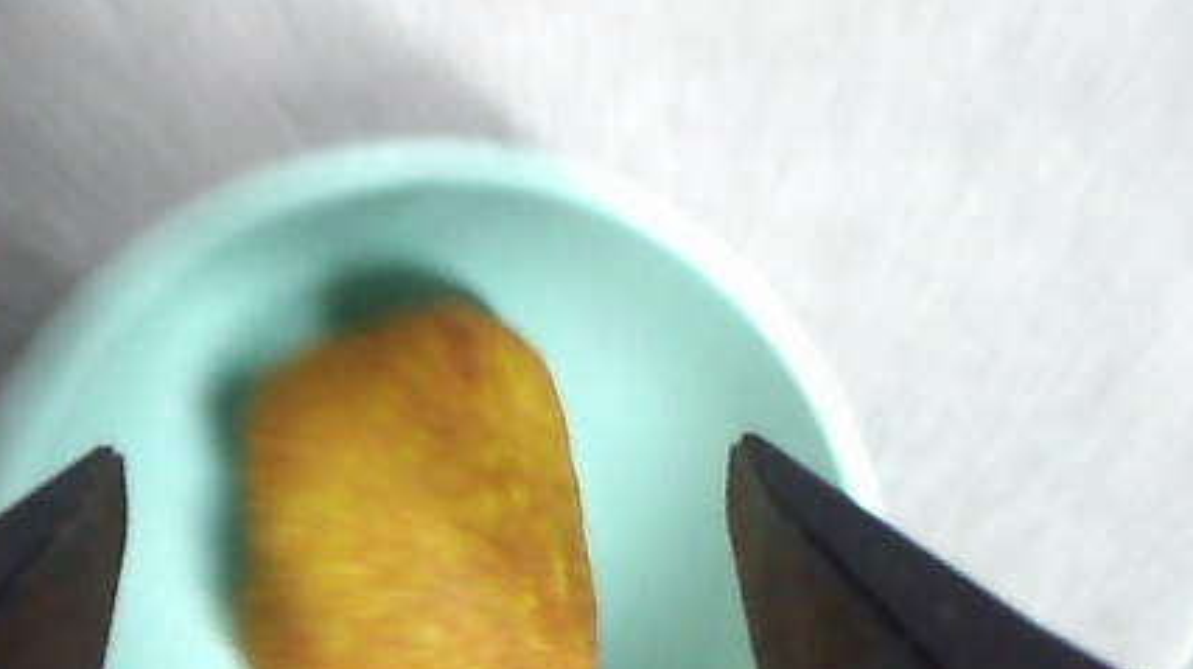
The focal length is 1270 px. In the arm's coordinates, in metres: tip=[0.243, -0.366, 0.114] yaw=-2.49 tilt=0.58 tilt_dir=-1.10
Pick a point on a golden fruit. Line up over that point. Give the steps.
Golden fruit: pixel (418, 589)
Going straight down, the gripper lands at: (396, 470)
Gap right in the picture ≈ 0.003 m
Gap up in the picture ≈ -0.016 m
Picture right, in the arm's axes = (cos(yaw), sin(yaw)) = (cos(-2.49), sin(-2.49)) = (-0.795, -0.606)
Picture up, in the arm's axes = (-sin(yaw), cos(yaw)) = (0.606, -0.795)
Move = gap right * picture right + gap up * picture up = 0.003 * (-0.795, -0.606) + (-0.016) * (0.606, -0.795) = (-0.012, 0.011) m
New position = tip + move = (0.243, -0.366) + (-0.012, 0.011) = (0.231, -0.355) m
Distance to move = sqrt((-0.012)^2 + 0.011^2) = 0.016 m
Lined up before the move (within 0.02 m)? 0.016 < 0.02, so yes
